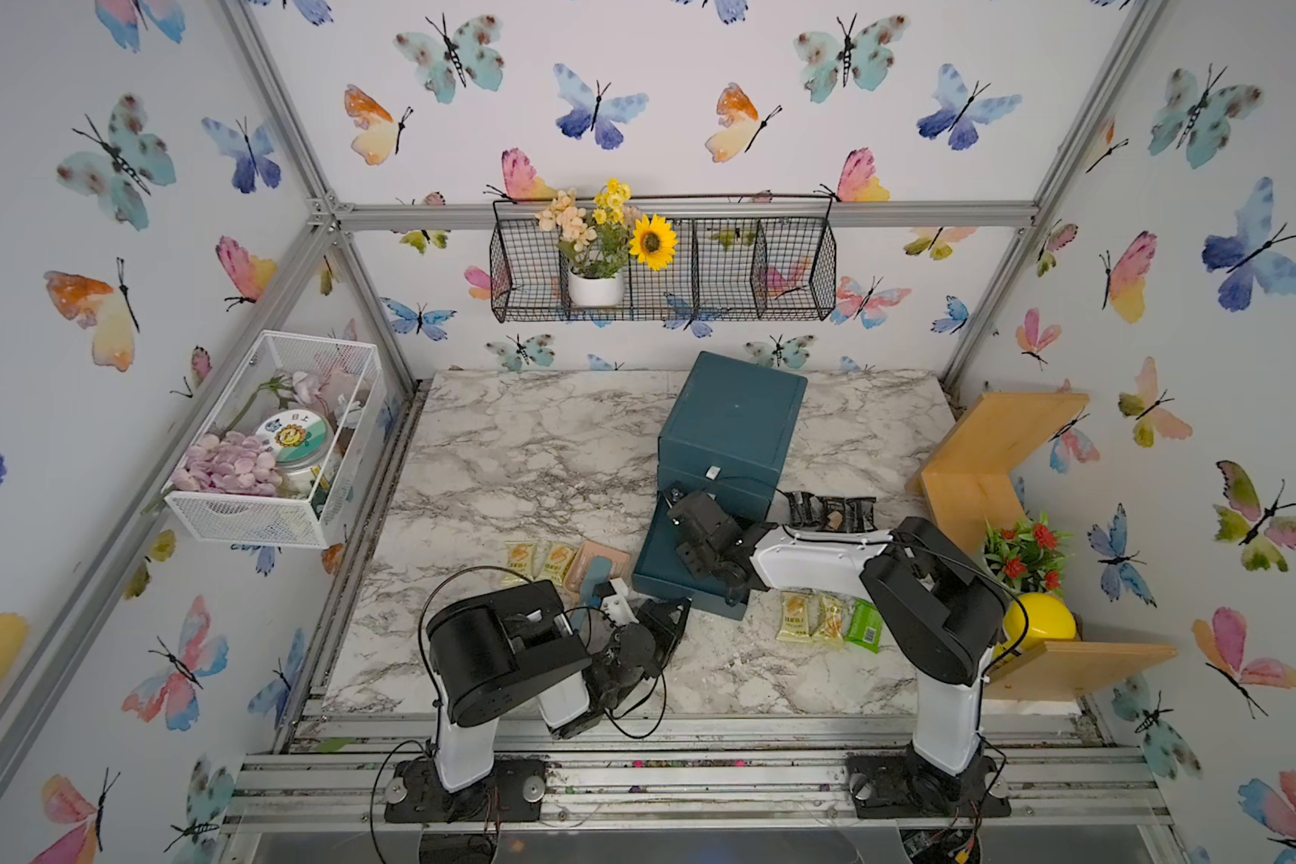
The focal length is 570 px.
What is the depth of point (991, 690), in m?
0.771
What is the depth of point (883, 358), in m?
1.214
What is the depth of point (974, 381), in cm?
120.0
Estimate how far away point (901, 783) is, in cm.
74.8
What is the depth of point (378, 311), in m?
1.098
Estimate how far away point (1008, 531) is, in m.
0.780
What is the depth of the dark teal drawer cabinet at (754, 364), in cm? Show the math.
Physical size ≈ 17.3 cm
Opposite edges: (703, 350), (806, 378)
Size in pixels = √((806 − 703)² + (378 − 350)²) = 107 px
Distance from the camera = focal length × physical size / size in pixels = 570 × 17.3 / 107 = 92.2 cm
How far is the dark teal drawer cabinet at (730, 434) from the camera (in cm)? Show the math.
Physical size ≈ 19.3 cm
Opposite edges: (668, 414), (791, 453)
Size in pixels = √((791 − 668)² + (453 − 414)²) = 129 px
Distance from the camera = focal length × physical size / size in pixels = 570 × 19.3 / 129 = 85.3 cm
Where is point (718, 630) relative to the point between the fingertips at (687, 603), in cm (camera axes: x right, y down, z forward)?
4.9, 4.5, 0.6
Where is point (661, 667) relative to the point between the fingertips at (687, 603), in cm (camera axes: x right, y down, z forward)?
-4.2, 7.4, -6.6
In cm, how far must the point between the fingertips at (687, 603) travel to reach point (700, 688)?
12.3
